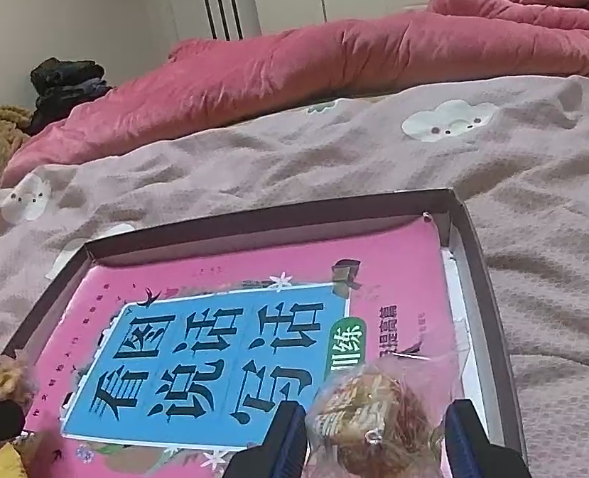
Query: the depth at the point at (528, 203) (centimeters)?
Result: 26.2 cm
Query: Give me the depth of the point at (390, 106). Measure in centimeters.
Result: 45.7 cm
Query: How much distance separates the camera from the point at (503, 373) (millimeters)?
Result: 148 mm
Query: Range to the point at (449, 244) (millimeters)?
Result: 257 mm
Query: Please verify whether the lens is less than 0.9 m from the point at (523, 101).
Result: yes
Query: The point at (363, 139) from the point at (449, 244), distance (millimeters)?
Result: 181 mm
